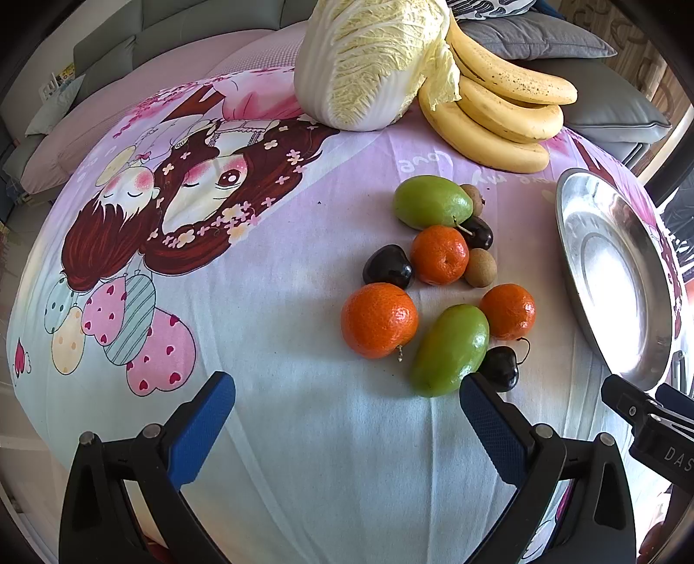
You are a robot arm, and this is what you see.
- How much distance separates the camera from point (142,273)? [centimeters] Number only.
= 17.0
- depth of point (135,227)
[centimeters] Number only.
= 18.8
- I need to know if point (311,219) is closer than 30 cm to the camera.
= Yes.
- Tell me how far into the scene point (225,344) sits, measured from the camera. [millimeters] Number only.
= 151
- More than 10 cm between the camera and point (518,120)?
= Yes.
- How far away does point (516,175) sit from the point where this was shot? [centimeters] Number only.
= 20.9
